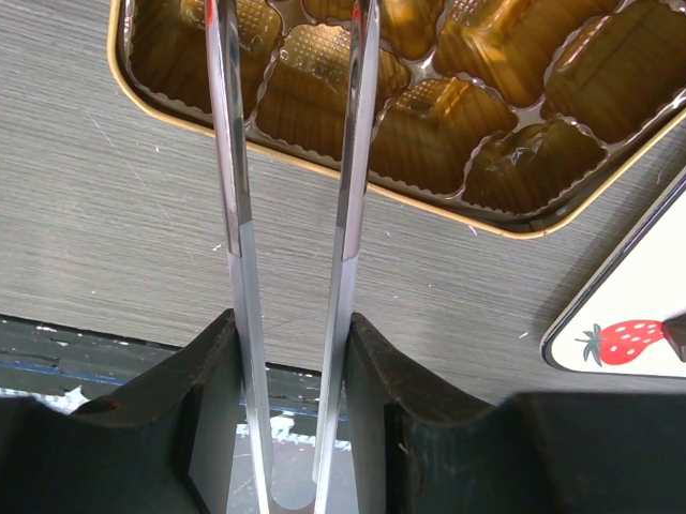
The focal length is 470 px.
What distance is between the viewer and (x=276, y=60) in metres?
0.151

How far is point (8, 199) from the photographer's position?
237 mm

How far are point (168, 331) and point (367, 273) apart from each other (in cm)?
15.4

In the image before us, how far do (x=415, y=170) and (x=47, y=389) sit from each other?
37.2 cm

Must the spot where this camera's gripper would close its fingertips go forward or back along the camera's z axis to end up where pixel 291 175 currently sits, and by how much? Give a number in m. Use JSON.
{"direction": "forward", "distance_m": 0.091}

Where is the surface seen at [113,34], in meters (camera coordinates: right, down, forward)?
(-0.067, -0.065, 0.130)

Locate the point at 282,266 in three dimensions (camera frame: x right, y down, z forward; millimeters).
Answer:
(-38, 6, 288)

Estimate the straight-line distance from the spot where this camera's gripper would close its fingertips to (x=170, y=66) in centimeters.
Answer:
9.2

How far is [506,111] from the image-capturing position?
0.163 metres

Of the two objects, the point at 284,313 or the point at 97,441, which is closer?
the point at 97,441

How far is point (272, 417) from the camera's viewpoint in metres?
0.431

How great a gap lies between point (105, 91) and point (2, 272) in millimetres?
160

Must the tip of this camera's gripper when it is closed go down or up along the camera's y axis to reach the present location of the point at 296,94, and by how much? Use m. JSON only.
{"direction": "up", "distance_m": 0.079}

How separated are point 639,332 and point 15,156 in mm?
418

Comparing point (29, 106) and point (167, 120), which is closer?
point (167, 120)

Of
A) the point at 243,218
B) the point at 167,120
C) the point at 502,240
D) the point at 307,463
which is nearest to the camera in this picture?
the point at 243,218

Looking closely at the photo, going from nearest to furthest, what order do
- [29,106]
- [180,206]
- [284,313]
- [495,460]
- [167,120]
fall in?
[495,460] → [167,120] → [29,106] → [180,206] → [284,313]

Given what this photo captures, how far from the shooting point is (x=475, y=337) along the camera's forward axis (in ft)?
1.172

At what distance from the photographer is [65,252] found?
268 mm

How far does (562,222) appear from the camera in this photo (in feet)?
0.640

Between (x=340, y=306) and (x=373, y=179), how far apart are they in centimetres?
6.9

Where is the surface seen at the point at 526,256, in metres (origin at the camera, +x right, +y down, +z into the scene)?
(0.112, 0.000, 0.295)

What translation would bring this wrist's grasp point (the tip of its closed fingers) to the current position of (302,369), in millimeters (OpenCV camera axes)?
(-17, 73, 233)

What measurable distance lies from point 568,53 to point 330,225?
0.143m

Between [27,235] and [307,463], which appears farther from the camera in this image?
[307,463]

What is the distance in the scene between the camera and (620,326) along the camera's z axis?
0.348m

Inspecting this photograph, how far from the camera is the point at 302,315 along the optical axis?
0.326m
